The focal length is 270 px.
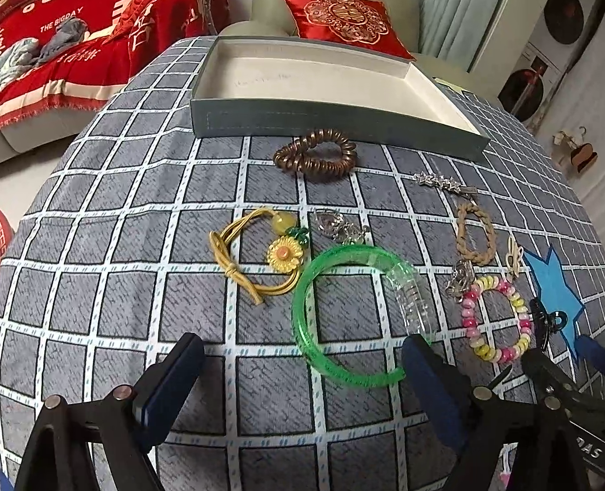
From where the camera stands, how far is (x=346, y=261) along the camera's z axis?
150mm

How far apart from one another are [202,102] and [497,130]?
452 millimetres

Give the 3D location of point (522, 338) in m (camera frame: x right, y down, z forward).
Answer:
(0.155, 0.063, 0.139)

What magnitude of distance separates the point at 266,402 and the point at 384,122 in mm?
216

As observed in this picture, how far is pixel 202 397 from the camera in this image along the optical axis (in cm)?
10.2

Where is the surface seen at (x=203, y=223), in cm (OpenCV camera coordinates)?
(-5.8, -1.4, 15.2)

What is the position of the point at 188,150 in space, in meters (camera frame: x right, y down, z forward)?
(-0.086, -0.073, 0.186)

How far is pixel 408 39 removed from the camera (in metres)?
0.944

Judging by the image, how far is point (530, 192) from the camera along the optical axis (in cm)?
25.9

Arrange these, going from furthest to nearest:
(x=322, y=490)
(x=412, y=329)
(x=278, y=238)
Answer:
(x=278, y=238) > (x=412, y=329) > (x=322, y=490)

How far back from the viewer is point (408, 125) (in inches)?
8.22

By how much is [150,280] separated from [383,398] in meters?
0.133

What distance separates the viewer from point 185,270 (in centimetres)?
13.4

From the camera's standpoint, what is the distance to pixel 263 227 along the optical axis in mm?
157

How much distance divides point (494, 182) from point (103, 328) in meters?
0.358

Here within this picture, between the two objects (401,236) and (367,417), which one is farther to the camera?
(401,236)

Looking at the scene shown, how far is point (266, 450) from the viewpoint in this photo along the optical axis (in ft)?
0.306

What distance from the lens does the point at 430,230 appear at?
7.07 inches

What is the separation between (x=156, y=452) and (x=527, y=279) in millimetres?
281

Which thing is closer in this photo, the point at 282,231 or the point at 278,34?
the point at 282,231

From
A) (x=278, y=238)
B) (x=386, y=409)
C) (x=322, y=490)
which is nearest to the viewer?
(x=322, y=490)

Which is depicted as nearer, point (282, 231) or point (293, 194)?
point (282, 231)

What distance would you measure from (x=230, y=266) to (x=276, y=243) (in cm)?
2.9
